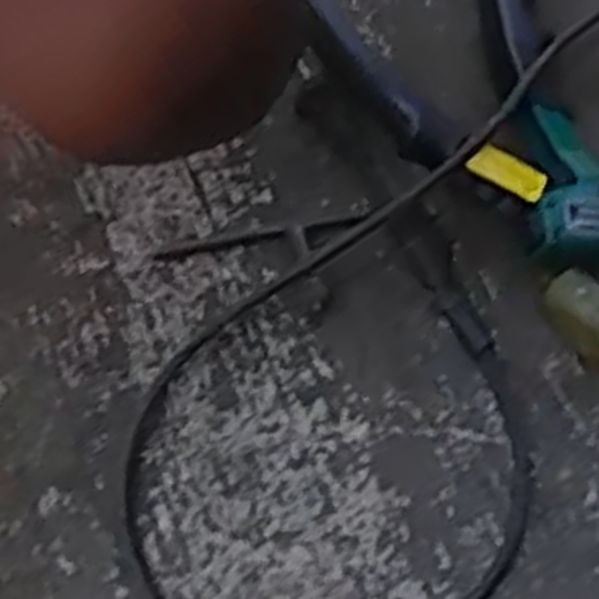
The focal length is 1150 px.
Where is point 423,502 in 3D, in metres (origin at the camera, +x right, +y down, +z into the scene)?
(0.054, 0.089, 0.516)

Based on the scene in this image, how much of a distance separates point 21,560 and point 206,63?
0.862 ft

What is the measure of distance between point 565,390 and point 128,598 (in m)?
0.21

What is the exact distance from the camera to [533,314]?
1.778 ft

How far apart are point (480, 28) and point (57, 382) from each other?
28.0 cm

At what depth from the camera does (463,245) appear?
0.54 meters

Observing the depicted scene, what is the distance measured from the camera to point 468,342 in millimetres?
536

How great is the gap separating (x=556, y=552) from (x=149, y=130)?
275mm

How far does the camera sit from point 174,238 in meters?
0.56

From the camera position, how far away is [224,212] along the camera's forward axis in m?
0.57

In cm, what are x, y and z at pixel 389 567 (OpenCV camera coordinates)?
(3.8, 11.5, 50.6)

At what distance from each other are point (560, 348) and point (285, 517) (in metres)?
0.15

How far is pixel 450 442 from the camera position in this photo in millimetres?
525

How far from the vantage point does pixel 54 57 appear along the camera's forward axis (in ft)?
1.11

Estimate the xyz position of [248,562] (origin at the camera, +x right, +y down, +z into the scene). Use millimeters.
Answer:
(-22, 113, 503)

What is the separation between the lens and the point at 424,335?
53.9cm

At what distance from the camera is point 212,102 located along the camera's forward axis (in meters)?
0.34
